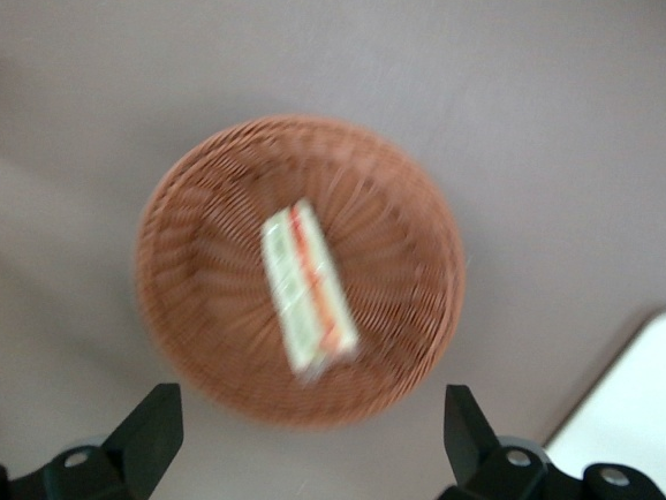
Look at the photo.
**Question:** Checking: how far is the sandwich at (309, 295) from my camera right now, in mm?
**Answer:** ~351 mm.

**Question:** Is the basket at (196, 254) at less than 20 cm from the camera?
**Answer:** No.

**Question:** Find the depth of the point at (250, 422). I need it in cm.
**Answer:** ~50.0 cm.

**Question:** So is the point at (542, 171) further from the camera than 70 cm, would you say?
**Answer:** No.

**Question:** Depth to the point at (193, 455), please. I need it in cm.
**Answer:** ~51.8 cm.

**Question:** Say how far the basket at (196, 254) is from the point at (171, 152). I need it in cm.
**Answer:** ~9.9 cm.

